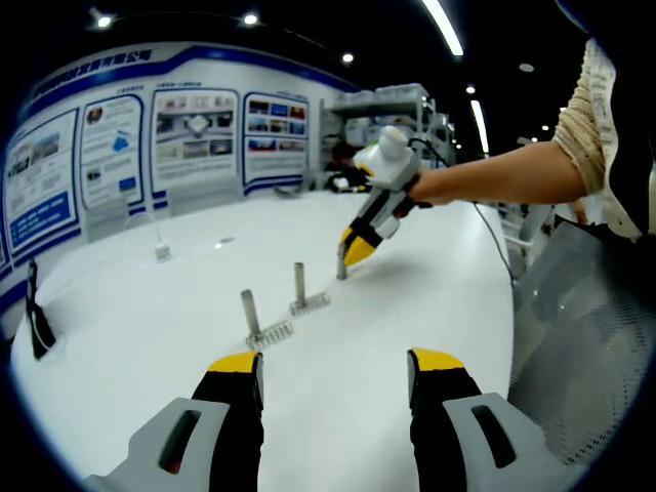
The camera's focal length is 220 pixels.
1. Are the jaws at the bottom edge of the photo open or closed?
Open
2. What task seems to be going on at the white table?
Handling small metal parts with hand-held grippers
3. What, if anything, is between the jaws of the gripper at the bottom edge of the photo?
Nothing
4. How far is the spot at pixel column 354, row 96 from where the picture was taken in cm?
230.8 cm.
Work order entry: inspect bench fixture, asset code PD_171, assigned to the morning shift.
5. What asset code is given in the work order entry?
The asset code is PD_171.
6. I want to know how far the spot at pixel column 370, row 432 is from the camera. I need it in cm.
Around 11.9 cm.
7. Quick one: the spot at pixel column 507, row 334 nearer the lens than the spot at pixel column 407, row 119?
yes
